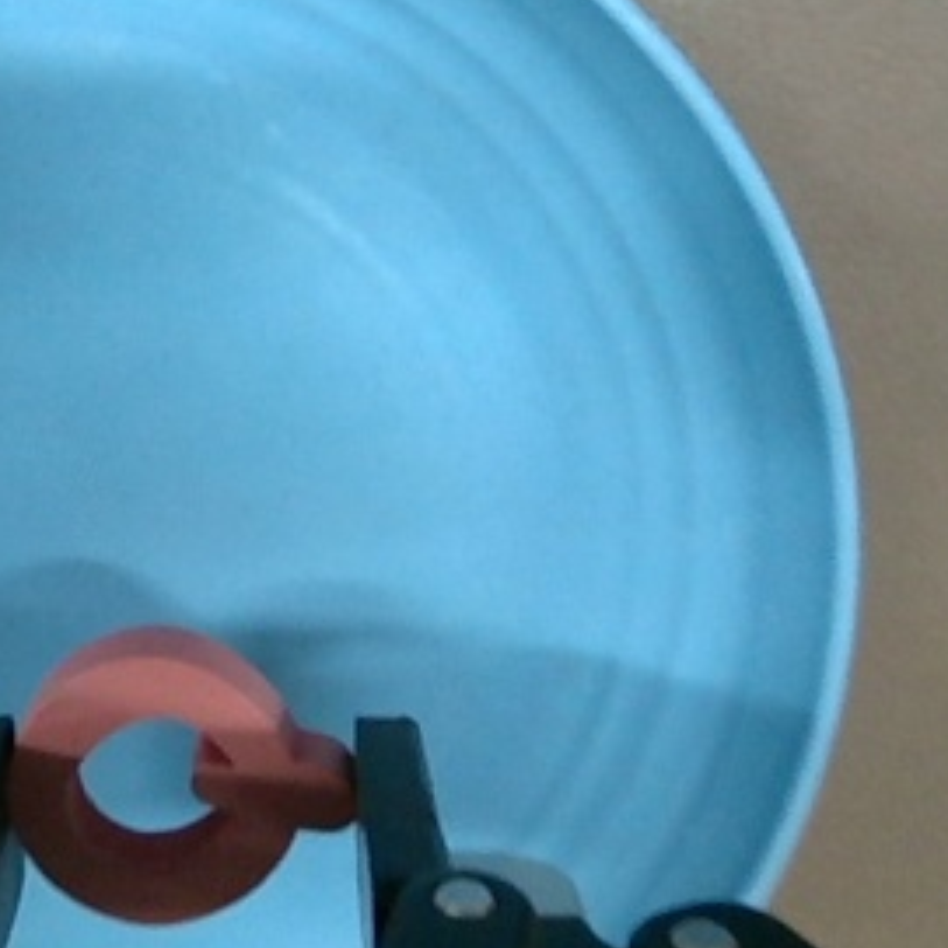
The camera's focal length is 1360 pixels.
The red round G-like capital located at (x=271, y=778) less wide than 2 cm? No
